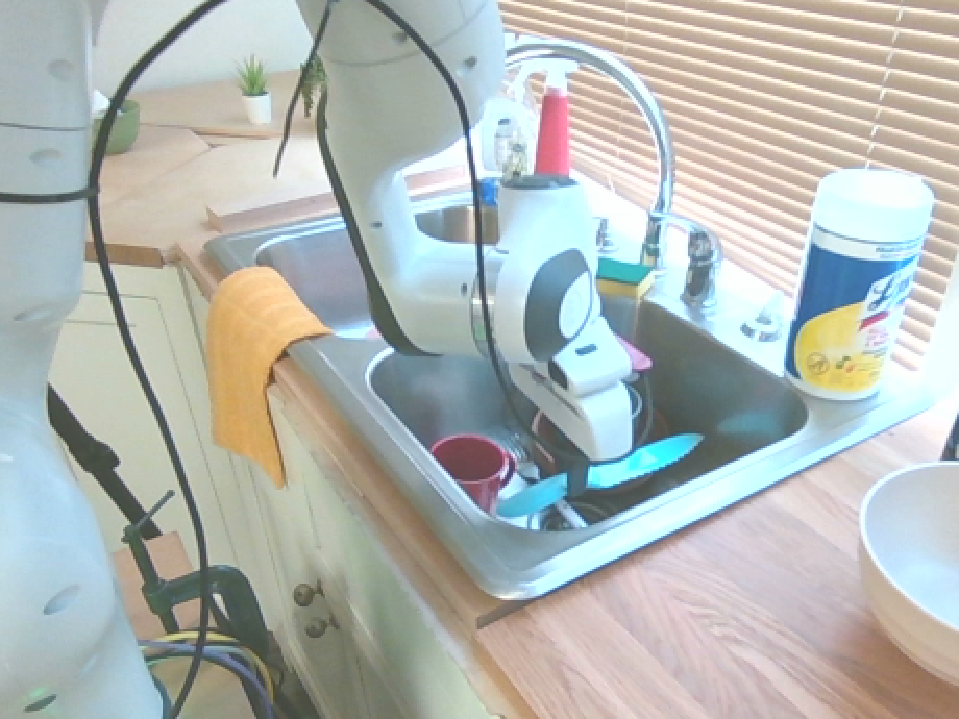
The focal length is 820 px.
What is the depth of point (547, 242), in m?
0.661
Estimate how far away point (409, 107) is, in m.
0.481
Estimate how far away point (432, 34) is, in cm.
45.0
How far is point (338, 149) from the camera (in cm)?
54.9
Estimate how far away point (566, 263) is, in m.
0.658
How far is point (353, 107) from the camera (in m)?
0.497
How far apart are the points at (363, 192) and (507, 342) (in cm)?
15.5
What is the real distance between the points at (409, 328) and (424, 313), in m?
0.023
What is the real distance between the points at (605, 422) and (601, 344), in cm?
7.1
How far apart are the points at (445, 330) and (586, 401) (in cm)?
14.9
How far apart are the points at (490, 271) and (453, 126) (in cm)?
15.0
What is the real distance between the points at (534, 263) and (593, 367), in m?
0.130
